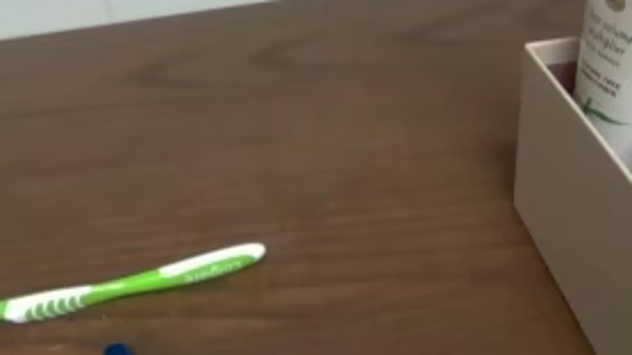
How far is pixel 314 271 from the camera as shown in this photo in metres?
0.351

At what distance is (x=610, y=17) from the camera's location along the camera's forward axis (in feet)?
0.877

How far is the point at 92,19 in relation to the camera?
59.4 cm

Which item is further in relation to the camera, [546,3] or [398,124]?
[546,3]

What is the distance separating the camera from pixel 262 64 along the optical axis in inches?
20.49

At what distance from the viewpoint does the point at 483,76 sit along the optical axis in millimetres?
485

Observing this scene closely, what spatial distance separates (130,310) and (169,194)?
0.277 feet

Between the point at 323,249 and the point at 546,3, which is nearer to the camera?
the point at 323,249

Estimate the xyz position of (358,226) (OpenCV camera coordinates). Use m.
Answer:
(0.021, 0.024, 0.375)

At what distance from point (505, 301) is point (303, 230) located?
0.345 feet

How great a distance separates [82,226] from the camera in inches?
15.46

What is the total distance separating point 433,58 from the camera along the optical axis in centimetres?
50.7

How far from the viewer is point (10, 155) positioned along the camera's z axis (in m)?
0.451

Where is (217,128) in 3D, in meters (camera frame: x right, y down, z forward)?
(-0.061, -0.031, 0.459)

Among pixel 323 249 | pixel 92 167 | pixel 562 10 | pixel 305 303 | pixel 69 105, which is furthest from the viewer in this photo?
pixel 562 10

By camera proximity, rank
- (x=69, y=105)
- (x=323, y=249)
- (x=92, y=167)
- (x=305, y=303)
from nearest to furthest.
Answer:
(x=305, y=303) → (x=323, y=249) → (x=92, y=167) → (x=69, y=105)

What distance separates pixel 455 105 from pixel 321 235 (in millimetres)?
140

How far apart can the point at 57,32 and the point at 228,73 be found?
173 millimetres

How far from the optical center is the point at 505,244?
35.6cm

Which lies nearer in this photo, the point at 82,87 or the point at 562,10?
the point at 82,87

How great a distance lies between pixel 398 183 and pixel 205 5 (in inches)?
11.17

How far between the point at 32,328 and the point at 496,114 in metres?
0.280

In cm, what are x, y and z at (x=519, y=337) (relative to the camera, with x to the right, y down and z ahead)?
(8.4, 6.6, 31.0)
